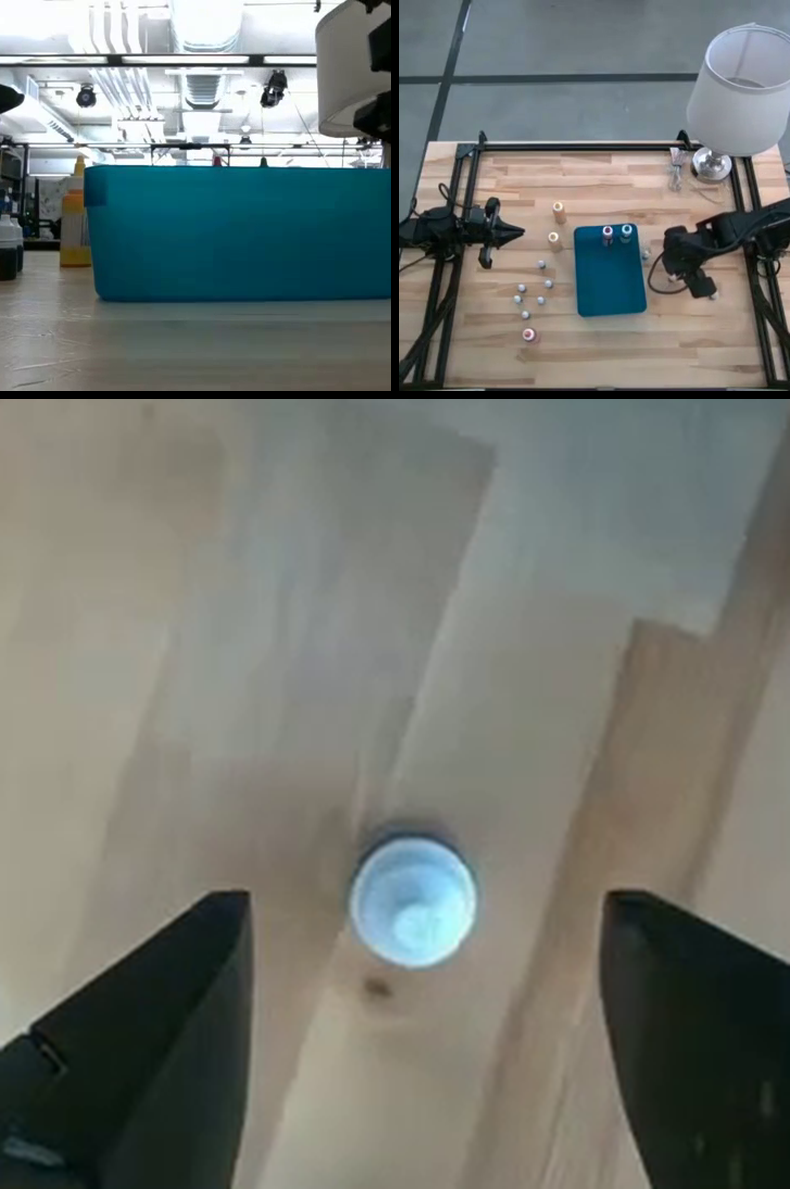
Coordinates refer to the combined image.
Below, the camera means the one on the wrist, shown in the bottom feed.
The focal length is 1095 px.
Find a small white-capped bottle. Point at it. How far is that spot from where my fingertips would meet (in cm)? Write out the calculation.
Where the fingertips would meet: at (450, 954), depth ≈ 10.9 cm
Small white-capped bottle: at (413, 895), depth ≈ 14.4 cm
Forward = object depth - fingertip depth = 14.4 - 10.9 = 3.5 cm
Right of the fingertips ≈ -0.2 cm
Down from the fingertips ≈ -0.2 cm
Distance = sqrt(forward^2 + right^2 + down^2) = sqrt(3.5^2 + (-0.2)^2 + (-0.2)^2) = 3.5 cm
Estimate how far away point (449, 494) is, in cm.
18.3
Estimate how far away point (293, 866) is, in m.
0.19
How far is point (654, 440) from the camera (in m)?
0.18
